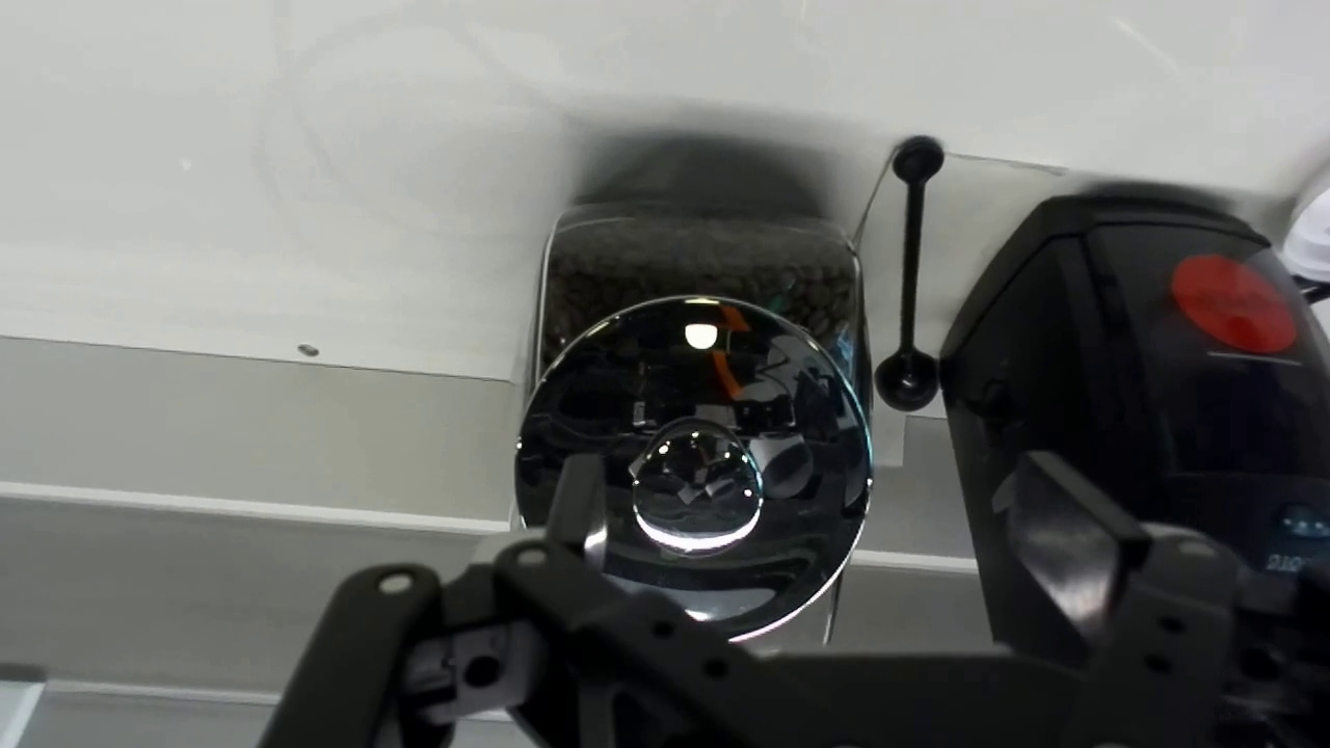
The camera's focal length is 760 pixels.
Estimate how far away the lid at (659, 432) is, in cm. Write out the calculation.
True size ≈ 12.3 cm
Edges: (543, 378), (860, 525)
Apparent size = sqrt((860 - 543)^2 + (525 - 378)^2) = 349 px
Depth = focal length * true size / apparent size = 760 * 12.3 / 349 = 26.8 cm
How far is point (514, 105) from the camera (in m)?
0.330
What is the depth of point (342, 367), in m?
0.494
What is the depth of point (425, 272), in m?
0.420
